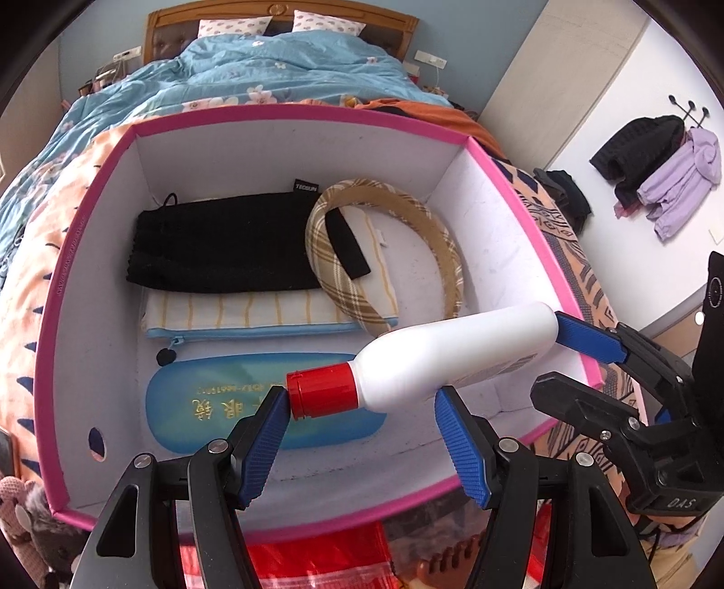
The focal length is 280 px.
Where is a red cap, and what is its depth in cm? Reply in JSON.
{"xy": [322, 390], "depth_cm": 11.4}
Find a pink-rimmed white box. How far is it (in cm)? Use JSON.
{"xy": [294, 118], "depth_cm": 16.3}
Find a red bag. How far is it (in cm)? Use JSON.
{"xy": [317, 557], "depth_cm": 11.2}
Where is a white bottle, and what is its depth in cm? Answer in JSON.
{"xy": [457, 354], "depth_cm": 11.8}
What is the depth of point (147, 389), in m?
0.124
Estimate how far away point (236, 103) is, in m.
0.435
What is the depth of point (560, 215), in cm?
44.7
